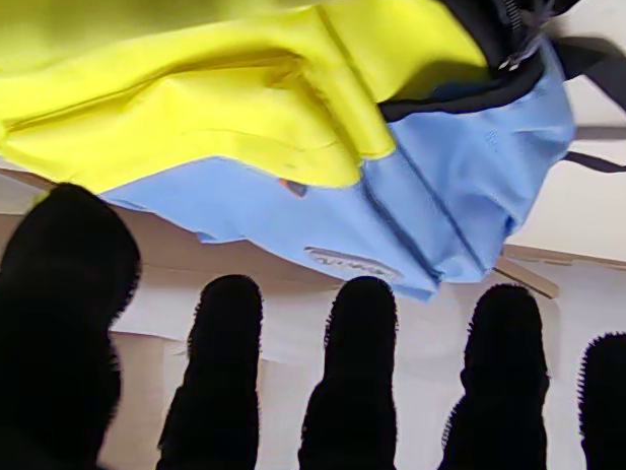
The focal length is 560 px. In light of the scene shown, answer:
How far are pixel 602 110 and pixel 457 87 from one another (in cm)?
14.7

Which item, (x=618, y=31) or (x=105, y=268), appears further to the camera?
(x=618, y=31)

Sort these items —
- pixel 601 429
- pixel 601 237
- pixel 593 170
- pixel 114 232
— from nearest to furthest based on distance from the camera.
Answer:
pixel 114 232, pixel 601 429, pixel 593 170, pixel 601 237

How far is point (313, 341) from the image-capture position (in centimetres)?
64.6

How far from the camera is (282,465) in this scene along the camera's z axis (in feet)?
2.046

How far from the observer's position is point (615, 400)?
11.0cm

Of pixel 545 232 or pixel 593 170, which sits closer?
pixel 593 170

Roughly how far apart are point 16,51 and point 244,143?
0.267ft

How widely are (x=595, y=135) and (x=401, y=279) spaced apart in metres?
0.151

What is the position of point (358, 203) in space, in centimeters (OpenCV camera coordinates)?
(2.2, -1.5, 25.8)

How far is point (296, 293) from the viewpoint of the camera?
657mm

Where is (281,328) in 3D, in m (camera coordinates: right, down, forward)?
(-0.036, 0.108, 0.654)

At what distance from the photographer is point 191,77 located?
0.647 ft

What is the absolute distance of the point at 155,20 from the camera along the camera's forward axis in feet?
0.555

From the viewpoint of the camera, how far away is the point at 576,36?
0.241 meters

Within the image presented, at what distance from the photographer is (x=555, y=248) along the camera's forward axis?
57.3cm

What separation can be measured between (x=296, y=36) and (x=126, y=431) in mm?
601

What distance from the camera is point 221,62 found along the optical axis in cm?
19.5

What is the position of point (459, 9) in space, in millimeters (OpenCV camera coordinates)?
(46, -71, 170)

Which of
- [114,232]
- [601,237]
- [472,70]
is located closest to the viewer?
[114,232]

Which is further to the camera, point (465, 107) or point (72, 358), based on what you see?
point (465, 107)

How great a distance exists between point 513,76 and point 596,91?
120 mm

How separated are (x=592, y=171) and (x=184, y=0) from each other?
0.298 metres
